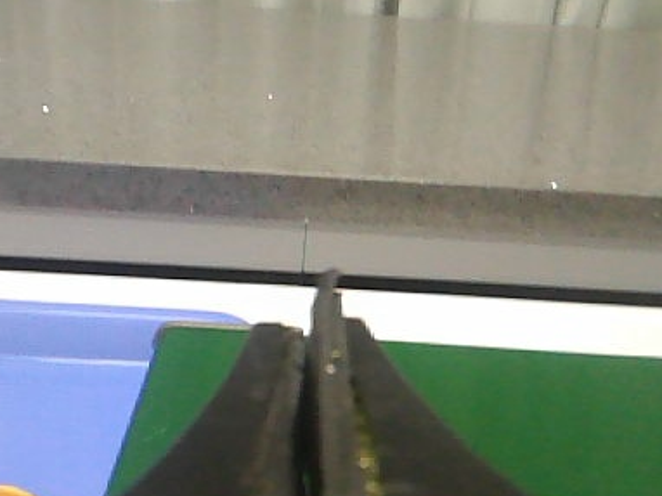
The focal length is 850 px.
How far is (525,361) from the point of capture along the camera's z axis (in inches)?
17.98

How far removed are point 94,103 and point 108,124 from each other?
57 mm

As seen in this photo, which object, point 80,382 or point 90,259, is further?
point 90,259

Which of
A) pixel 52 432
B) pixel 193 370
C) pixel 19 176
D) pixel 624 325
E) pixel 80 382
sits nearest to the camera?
pixel 193 370

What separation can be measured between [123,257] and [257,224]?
104mm

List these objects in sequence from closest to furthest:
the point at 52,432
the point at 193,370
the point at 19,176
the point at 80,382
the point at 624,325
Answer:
1. the point at 193,370
2. the point at 52,432
3. the point at 80,382
4. the point at 19,176
5. the point at 624,325

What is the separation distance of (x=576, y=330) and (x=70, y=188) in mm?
376

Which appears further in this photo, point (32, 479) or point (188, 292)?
point (188, 292)

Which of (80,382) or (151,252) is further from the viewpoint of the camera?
(151,252)

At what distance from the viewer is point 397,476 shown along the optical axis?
75 mm

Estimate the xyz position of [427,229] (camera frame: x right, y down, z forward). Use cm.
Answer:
(7.1, -1.4, 63.0)

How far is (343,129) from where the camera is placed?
70.2 centimetres

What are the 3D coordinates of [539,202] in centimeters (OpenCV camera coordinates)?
(15.0, -3.3, 62.0)

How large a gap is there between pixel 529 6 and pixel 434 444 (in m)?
1.113

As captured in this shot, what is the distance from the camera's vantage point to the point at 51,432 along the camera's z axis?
1.569ft

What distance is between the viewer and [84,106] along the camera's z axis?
27.55 inches

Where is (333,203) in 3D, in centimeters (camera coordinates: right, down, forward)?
(0.2, -3.2, 61.7)

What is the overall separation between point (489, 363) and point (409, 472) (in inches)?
15.24

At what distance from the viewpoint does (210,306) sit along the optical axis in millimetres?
615

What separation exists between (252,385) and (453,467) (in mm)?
25

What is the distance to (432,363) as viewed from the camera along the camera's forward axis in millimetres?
450

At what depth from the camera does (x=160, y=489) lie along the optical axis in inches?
2.88

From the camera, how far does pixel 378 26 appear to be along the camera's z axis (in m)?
1.075
